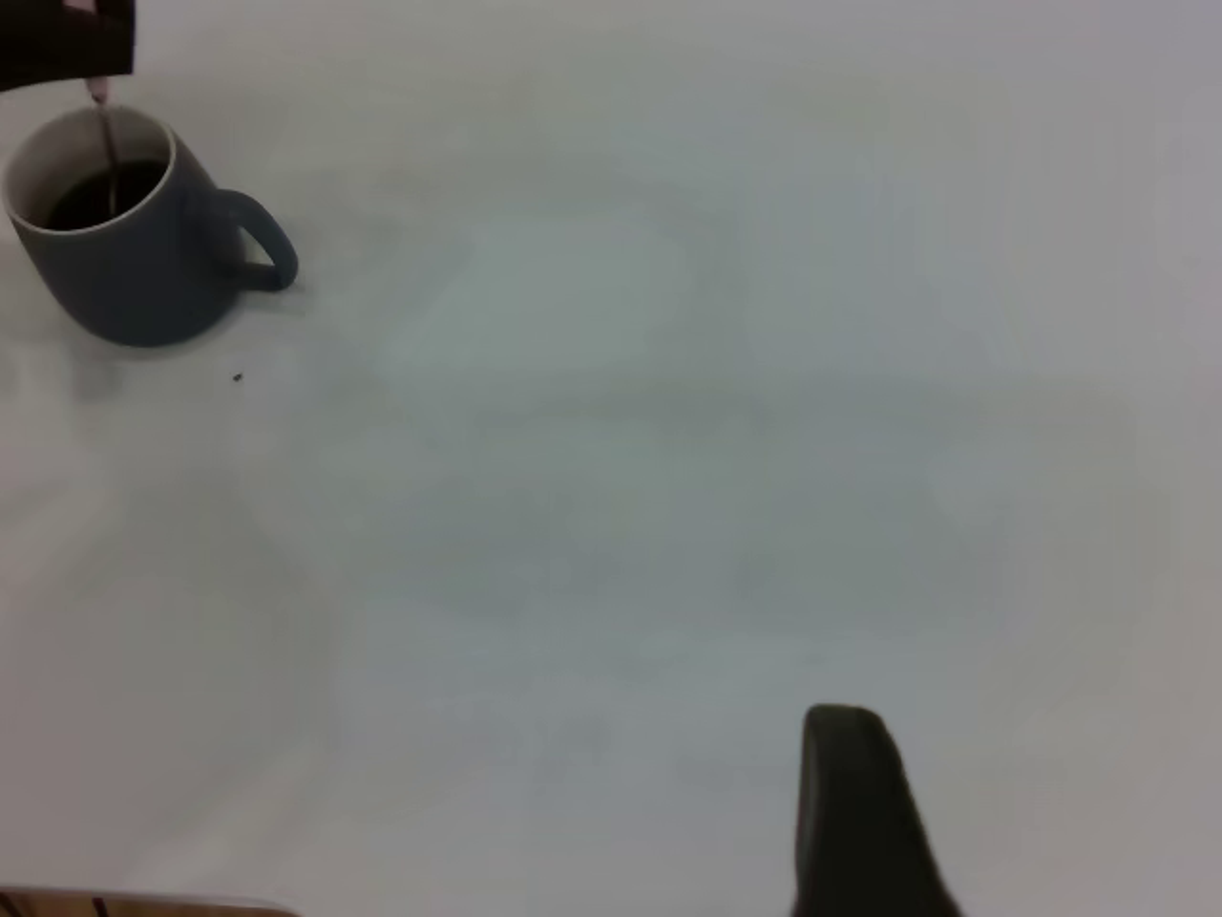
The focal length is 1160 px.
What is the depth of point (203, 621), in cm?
51.8
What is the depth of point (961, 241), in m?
0.61
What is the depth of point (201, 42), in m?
0.71
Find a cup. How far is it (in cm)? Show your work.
Location: (134, 268)
Endpoints: (42, 280), (210, 178)
Size in pixels = sqrt((210 - 42)**2 + (280 - 178)**2) = 197 px
Physical size ~ 9.1 cm
Depth = focal length * physical size / size in pixels = 1160 * 9.1 / 197 = 53.6 cm
